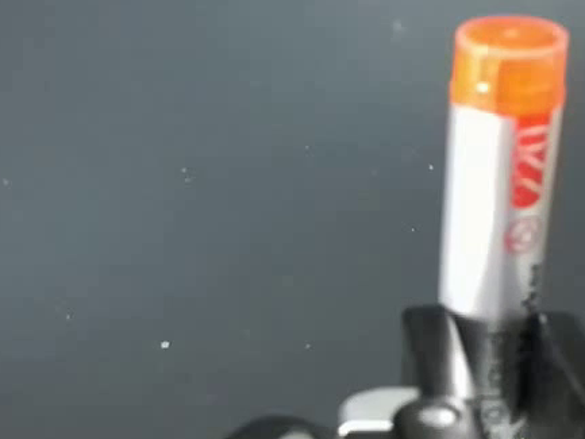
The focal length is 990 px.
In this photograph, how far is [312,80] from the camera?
1.429ft

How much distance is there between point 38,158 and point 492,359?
26.0 cm

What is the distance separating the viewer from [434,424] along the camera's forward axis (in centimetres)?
12.5

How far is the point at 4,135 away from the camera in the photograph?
385mm

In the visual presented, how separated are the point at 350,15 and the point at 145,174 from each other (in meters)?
0.130

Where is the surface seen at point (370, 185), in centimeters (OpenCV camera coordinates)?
(3.3, -1.4, 42.0)

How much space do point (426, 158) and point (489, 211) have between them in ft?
0.926

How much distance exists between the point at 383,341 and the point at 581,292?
9.7cm

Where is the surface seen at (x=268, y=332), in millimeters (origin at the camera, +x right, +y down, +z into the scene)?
(-9, 44, 378)

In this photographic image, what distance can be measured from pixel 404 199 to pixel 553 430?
26.8cm

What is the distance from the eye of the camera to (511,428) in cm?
17.0

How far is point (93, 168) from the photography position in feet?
1.274

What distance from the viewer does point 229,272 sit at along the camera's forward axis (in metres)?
0.385

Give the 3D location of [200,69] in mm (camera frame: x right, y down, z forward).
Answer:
(-38, -63, 422)

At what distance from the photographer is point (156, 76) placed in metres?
0.415

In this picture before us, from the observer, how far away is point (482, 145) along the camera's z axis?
0.491 ft

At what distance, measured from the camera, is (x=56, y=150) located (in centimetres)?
38.8
